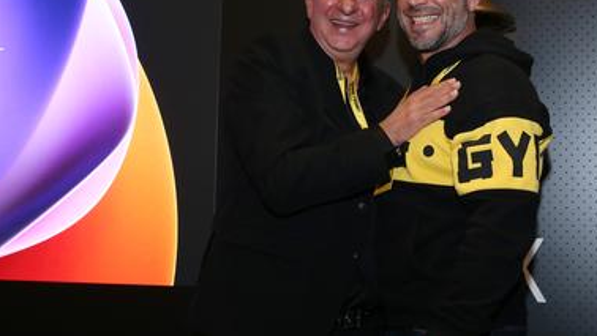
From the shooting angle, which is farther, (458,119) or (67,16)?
(67,16)

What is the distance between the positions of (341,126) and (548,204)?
85 centimetres

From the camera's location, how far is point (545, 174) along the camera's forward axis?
2107 millimetres

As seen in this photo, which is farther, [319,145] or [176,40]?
[176,40]

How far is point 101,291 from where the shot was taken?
8.09 ft

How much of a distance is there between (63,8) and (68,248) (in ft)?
2.63

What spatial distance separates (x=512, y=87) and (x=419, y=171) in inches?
9.5

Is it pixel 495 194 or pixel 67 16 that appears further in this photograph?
pixel 67 16

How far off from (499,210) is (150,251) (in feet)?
4.76

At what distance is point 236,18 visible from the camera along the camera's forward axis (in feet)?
7.86

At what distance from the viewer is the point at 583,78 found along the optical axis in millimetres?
2108

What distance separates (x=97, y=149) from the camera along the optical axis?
8.45 ft

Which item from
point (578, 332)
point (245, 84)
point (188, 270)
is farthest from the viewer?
point (188, 270)

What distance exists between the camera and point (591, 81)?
6.89ft

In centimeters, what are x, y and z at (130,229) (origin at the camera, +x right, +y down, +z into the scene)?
(-53, 20, 249)

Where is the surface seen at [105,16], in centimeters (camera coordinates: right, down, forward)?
(-63, -50, 262)

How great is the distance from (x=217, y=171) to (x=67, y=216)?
0.56 m

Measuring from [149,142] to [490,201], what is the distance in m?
1.48

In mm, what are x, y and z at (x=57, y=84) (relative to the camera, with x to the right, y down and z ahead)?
(-795, -277, 2638)

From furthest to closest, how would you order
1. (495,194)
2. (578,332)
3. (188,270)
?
(188,270) → (578,332) → (495,194)

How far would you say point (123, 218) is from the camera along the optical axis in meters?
2.51

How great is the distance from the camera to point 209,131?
2430 millimetres

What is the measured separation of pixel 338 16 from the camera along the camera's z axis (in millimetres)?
1614
